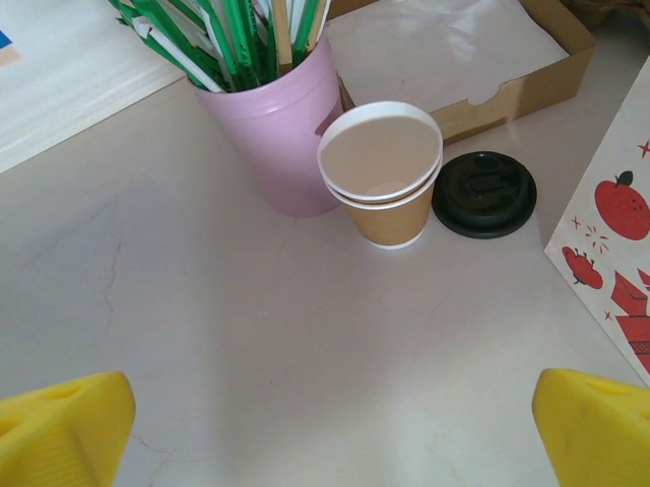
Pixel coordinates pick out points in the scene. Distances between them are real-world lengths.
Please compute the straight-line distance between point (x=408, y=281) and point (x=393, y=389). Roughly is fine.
I get 4 in.

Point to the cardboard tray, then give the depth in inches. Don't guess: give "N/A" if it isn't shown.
(x=529, y=85), 14 in

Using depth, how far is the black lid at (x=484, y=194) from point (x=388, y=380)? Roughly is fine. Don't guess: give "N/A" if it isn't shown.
Somewhere around 7 in.

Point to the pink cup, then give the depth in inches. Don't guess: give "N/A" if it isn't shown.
(x=275, y=131), 12 in

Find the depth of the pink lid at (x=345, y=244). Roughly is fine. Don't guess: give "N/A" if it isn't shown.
N/A

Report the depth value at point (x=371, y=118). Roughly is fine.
12 in from the camera.

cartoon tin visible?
no

